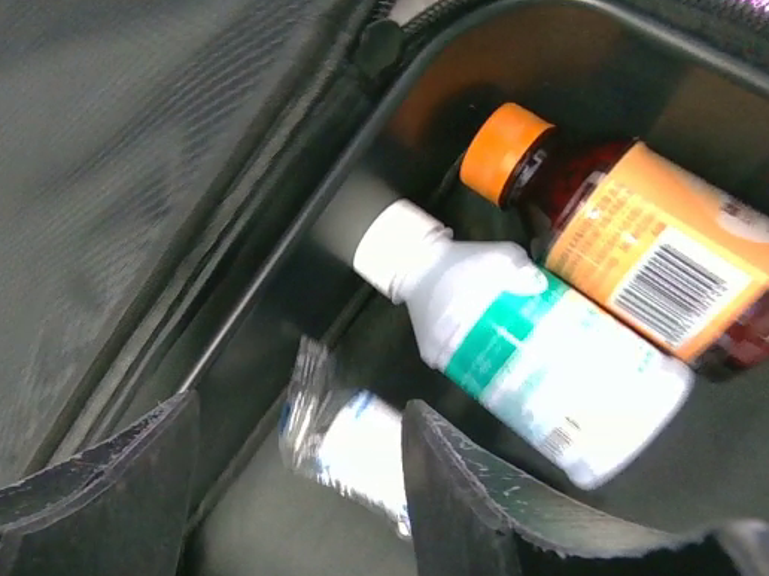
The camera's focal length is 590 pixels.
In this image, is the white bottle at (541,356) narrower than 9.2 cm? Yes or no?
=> Yes
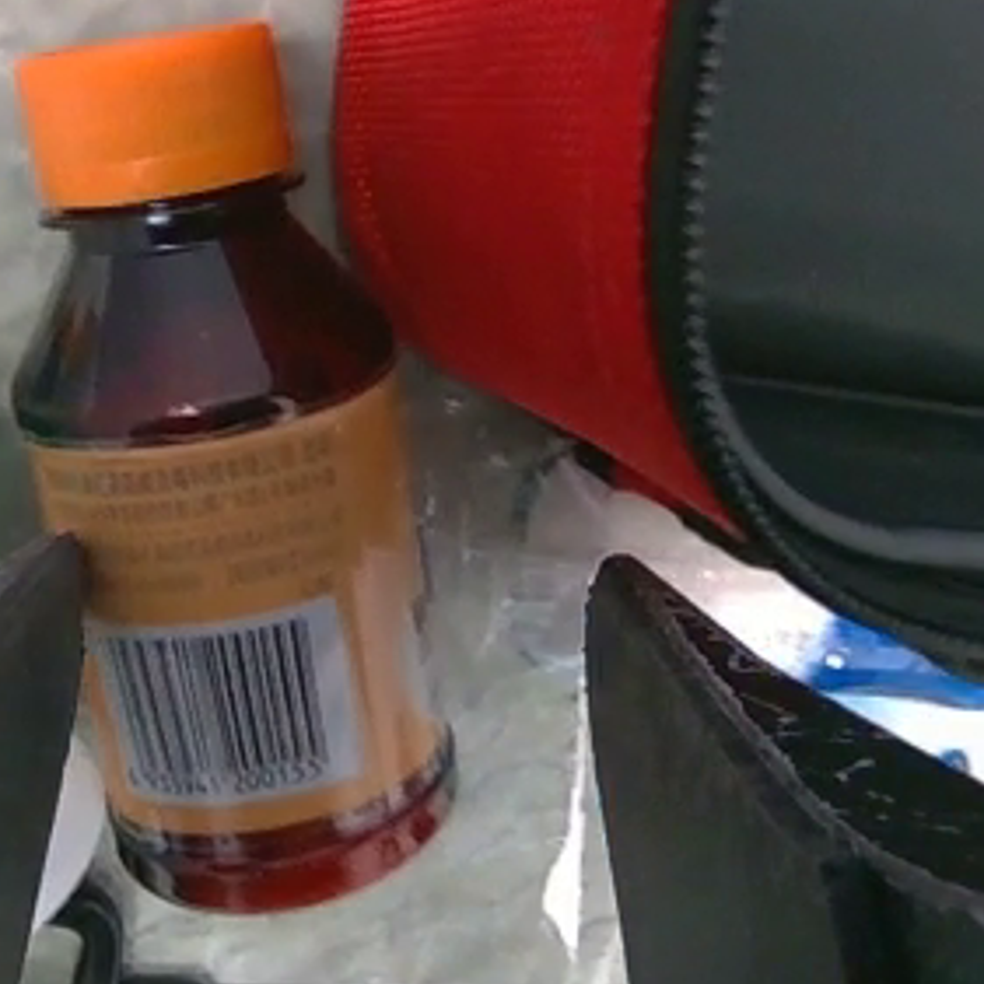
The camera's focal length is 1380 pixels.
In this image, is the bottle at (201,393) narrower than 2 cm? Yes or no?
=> No
